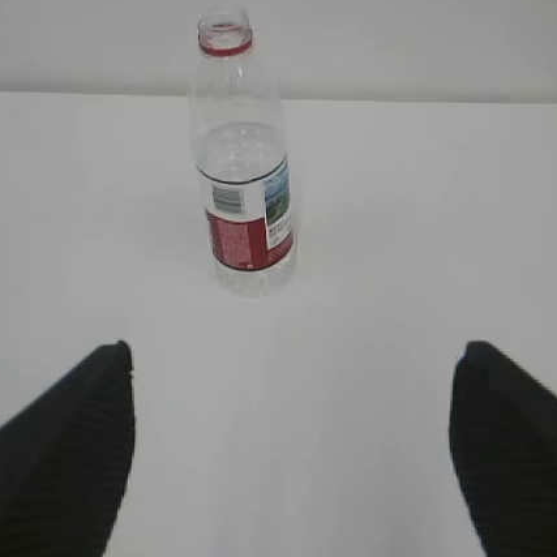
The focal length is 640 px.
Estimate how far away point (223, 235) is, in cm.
42.1
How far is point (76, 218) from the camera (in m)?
0.530
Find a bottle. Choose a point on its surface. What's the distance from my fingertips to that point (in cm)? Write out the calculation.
Where the fingertips would meet: pixel (287, 364), depth ≈ 12.1 cm
Bottle: pixel (236, 129), depth ≈ 38.0 cm
Ahead = object depth - fingertip depth = 38.0 - 12.1 = 25.9 cm
Right of the fingertips ≈ -3.3 cm
Down from the fingertips ≈ -8.5 cm
Distance = √(ahead² + right² + down²) = √(25.9² + (-3.3)² + (-8.5)²) = 27.5 cm
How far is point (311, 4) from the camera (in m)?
0.605
